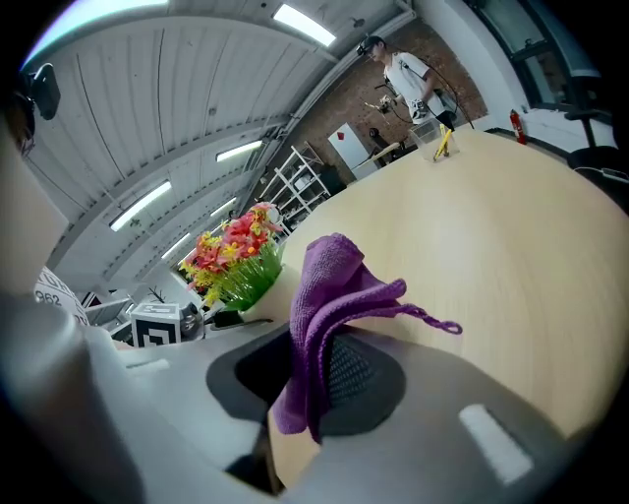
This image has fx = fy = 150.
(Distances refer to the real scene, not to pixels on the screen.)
distance from the spot at (423,335) to the spot at (253,119) is roughly 4.3 m
distance from the spot at (304,121) to the spot at (304,215) is roughly 3.1 m
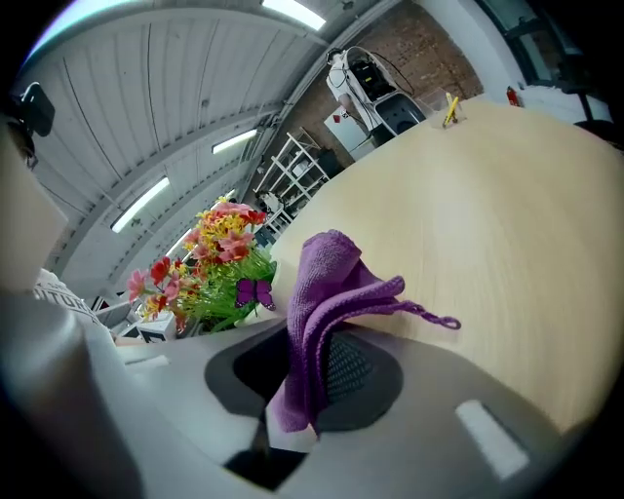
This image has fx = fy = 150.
distance from the spot at (281,156) to the spot at (302,150) is roughly 1.1 m
distance from the spot at (272,117) to the spot at (437,190) is roughly 4.9 m
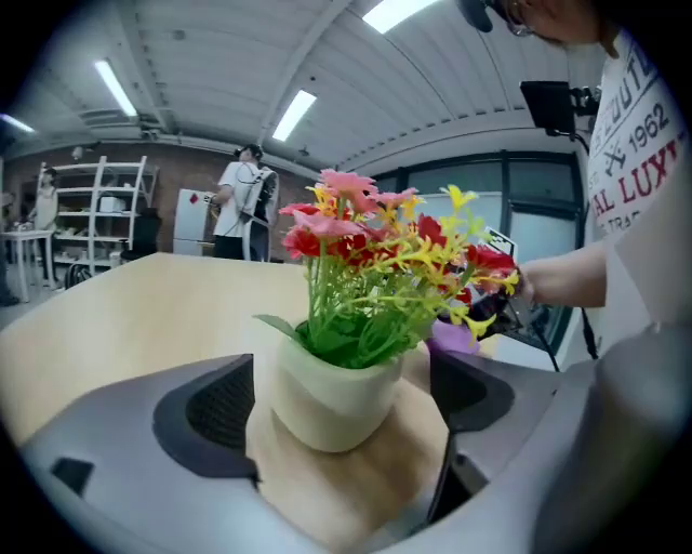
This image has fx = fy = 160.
distance from the spot at (253,183) to the spot at (230,236) is roughly 0.5 m
distance from the spot at (273,206) to the spot at (253,193) is roughly 0.2 m
